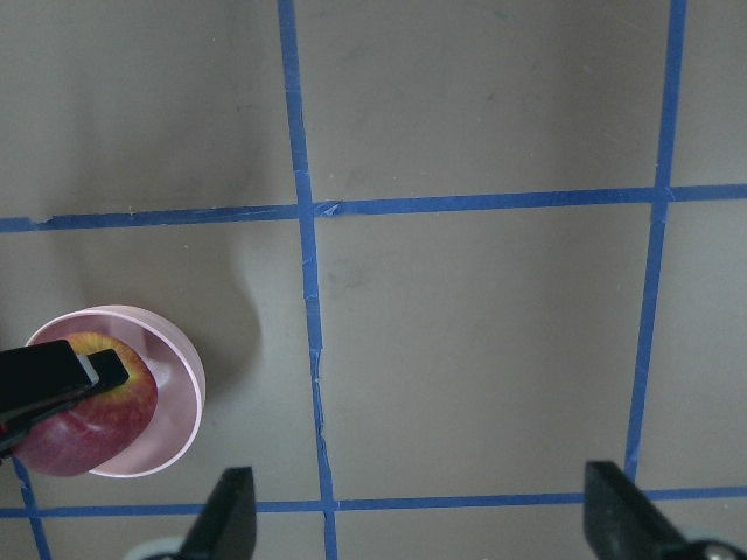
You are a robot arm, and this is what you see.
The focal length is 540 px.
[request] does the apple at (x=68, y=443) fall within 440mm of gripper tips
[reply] yes
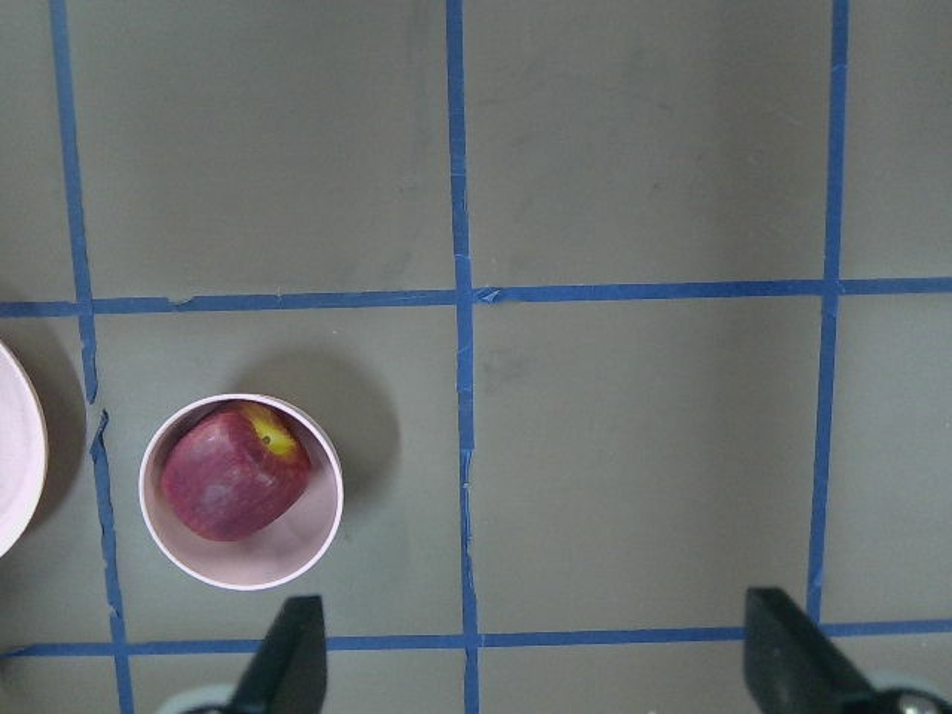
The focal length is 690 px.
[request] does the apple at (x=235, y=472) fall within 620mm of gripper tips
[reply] yes
